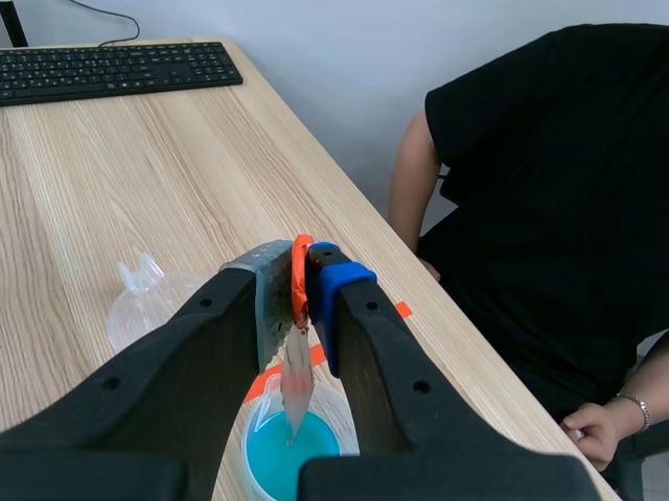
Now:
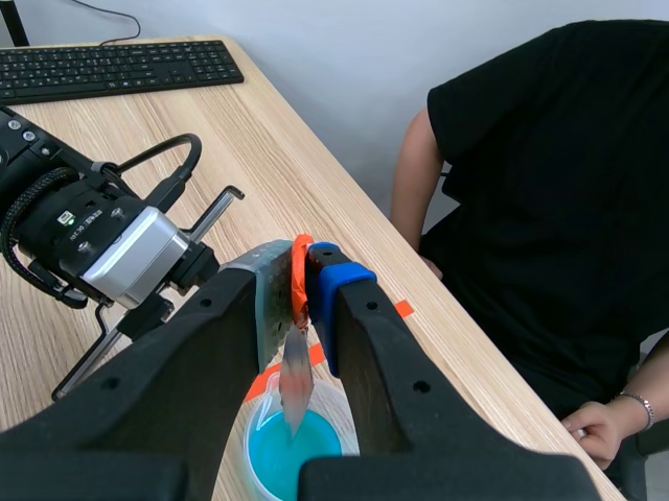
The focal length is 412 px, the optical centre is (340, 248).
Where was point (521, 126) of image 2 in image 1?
[518, 129]
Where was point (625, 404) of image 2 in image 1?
[622, 405]
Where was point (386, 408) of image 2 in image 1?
on the gripper
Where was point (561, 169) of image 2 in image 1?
[559, 172]
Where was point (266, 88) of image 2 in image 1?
[264, 90]
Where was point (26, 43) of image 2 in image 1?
[25, 43]
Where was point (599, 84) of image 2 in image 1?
[596, 87]
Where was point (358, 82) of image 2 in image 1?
[356, 85]
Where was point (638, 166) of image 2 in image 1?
[634, 169]
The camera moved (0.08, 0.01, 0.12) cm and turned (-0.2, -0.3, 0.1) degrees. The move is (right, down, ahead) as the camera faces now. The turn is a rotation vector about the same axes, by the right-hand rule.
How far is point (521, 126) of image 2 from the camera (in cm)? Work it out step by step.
Match in image 1: (518, 129)
Lens distortion: small
With the camera's turn undone = (518, 129) rotated by (0.2, 0.3, -0.1) degrees = (521, 127)
Shift in y = 127 - 126 = 1 px, too small to triangulate
Depth ≈ 60.1 cm
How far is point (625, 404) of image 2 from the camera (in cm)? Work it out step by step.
Match in image 1: (622, 405)
Lens distortion: small
With the camera's turn undone = (622, 405) rotated by (0.2, 0.3, -0.1) degrees = (625, 403)
Shift in y = 403 - 404 = -1 px, too small to triangulate
Depth ≈ 60.9 cm
